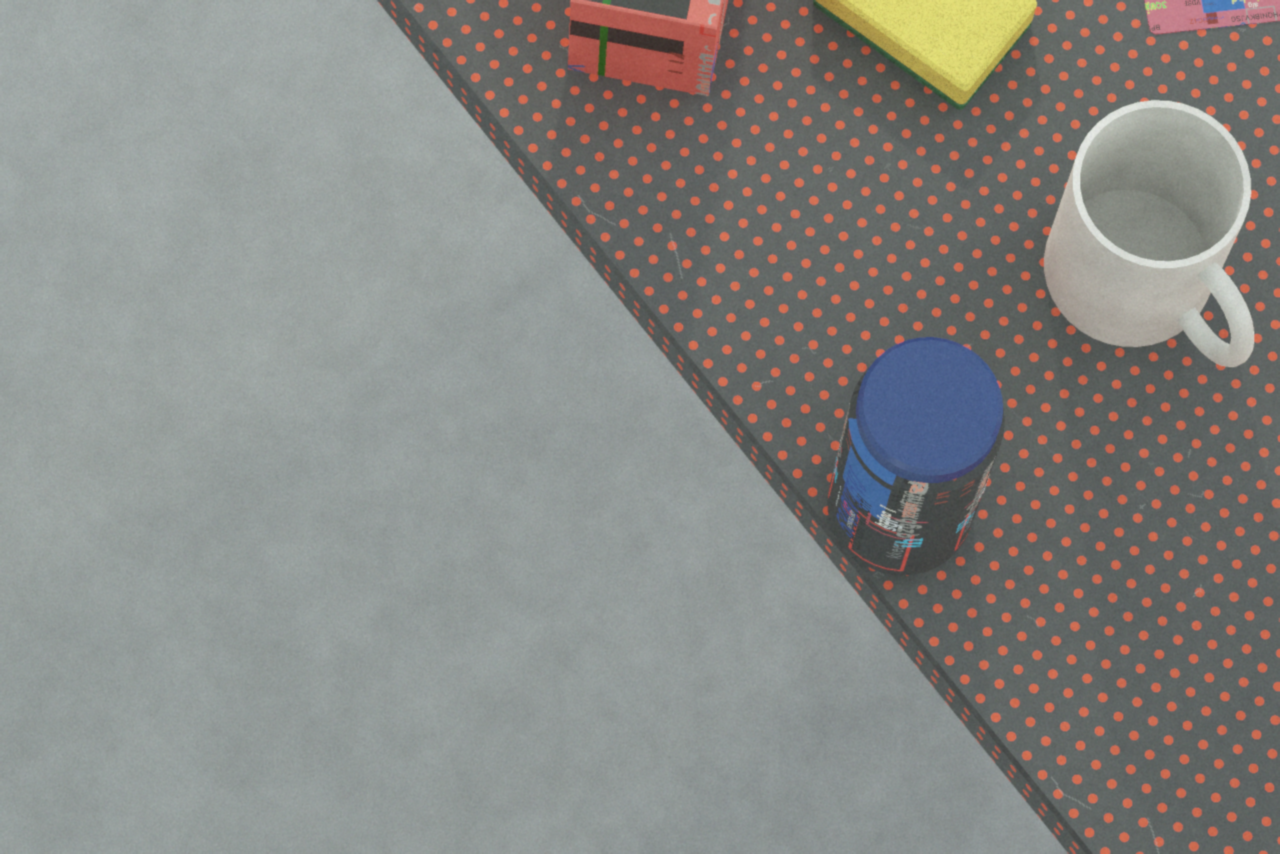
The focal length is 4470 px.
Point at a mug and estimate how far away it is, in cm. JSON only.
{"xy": [1154, 212], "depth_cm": 201.6}
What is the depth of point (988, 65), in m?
2.01
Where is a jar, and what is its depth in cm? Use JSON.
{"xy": [915, 455], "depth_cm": 182.4}
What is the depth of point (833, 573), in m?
2.94
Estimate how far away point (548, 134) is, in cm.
202.2
